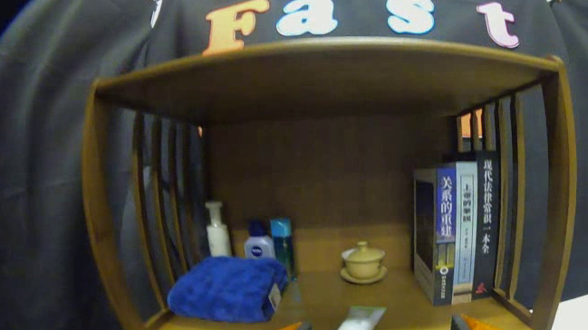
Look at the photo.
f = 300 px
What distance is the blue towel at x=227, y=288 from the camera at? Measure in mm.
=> 424
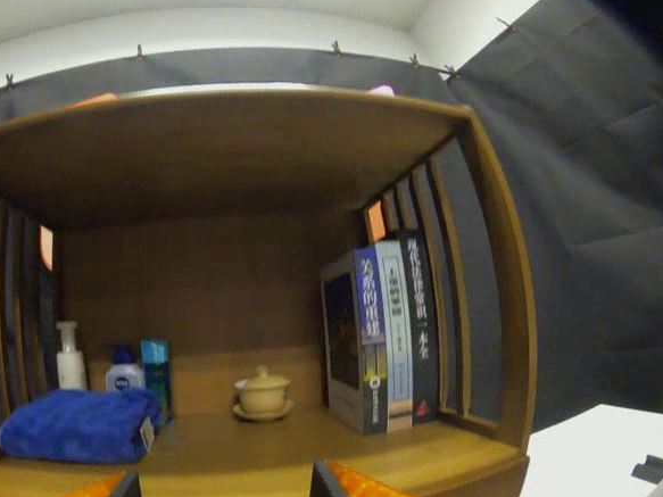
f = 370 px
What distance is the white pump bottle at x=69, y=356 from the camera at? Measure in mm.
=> 440
